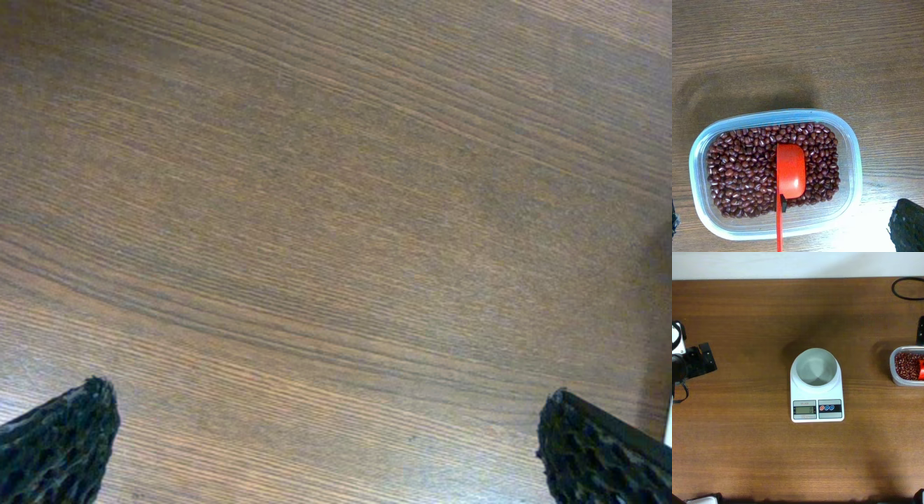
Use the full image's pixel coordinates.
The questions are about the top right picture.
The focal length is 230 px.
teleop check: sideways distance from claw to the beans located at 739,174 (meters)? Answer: 0.047 left
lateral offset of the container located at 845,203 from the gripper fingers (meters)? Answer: 0.059 right
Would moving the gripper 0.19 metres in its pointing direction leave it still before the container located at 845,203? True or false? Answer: False
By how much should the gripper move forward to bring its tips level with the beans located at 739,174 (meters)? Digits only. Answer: 0.114
